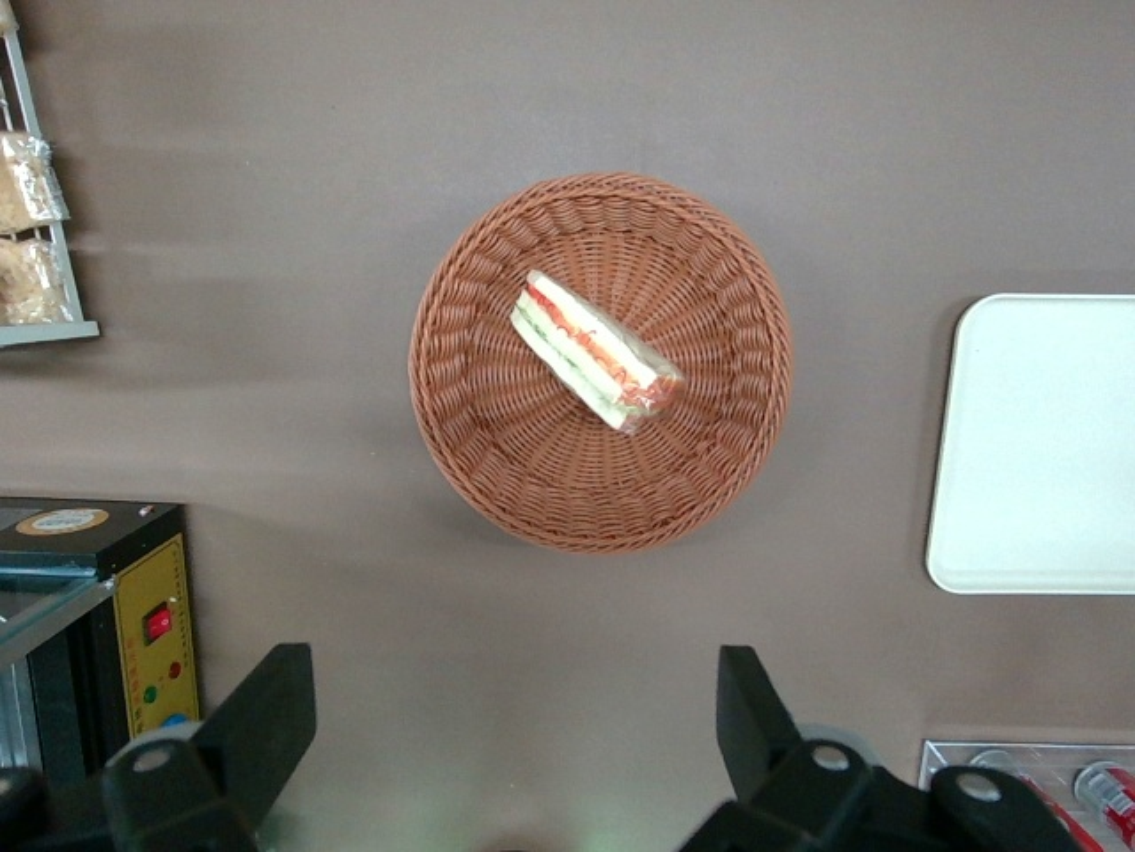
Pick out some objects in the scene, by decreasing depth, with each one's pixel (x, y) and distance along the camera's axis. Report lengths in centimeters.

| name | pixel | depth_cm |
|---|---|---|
| clear plastic tray | [1054, 767] | 66.1 |
| white tray | [1034, 492] | 60.4 |
| brown wicker basket | [516, 444] | 58.5 |
| clear packaged food | [32, 290] | 53.1 |
| black and yellow machine | [98, 654] | 50.2 |
| wrapped sandwich | [621, 378] | 46.2 |

